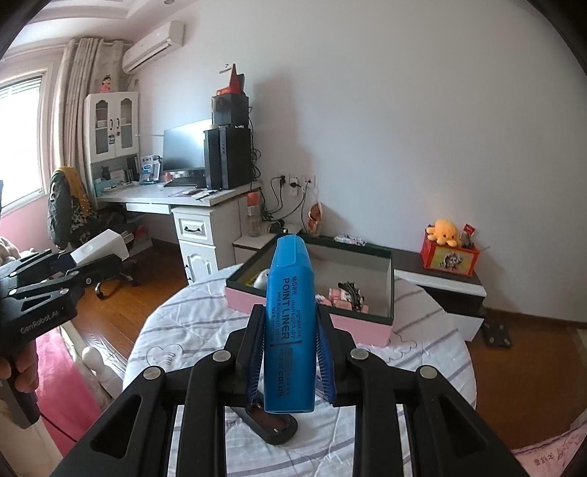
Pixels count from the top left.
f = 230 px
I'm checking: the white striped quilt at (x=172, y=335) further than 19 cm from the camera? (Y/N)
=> Y
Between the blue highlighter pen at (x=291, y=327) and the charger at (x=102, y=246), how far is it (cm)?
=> They're about 16.8 cm apart.
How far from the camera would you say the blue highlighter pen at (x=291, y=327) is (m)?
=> The blue highlighter pen at (x=291, y=327) sits about 0.093 m away.
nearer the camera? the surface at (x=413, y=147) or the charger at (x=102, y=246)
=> That would be the charger at (x=102, y=246).
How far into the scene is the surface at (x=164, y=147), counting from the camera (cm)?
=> Around 154.2 cm.
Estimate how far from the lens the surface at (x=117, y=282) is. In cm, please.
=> Approximately 156.3 cm.
